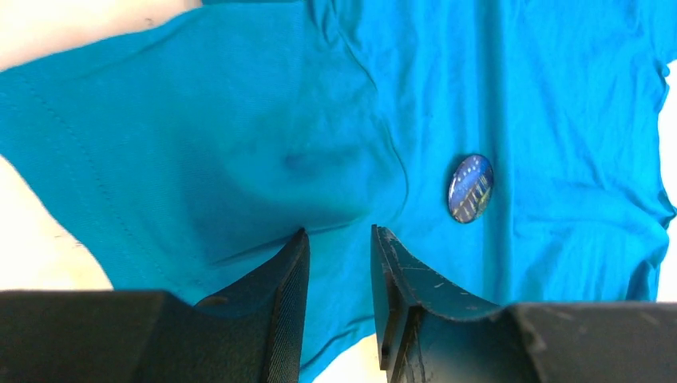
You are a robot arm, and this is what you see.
In the depth comparison of the spot at pixel (398, 162) and the spot at pixel (75, 142), the closer one is the spot at pixel (75, 142).
The actual distance between the spot at pixel (75, 142) and the spot at pixel (397, 318) is close to 12 centimetres.
The distance from the camera to the spot at pixel (405, 238) is 20 centimetres.
Measured from the camera, the farther of the spot at pixel (179, 93) and the spot at pixel (397, 318) is the spot at pixel (179, 93).
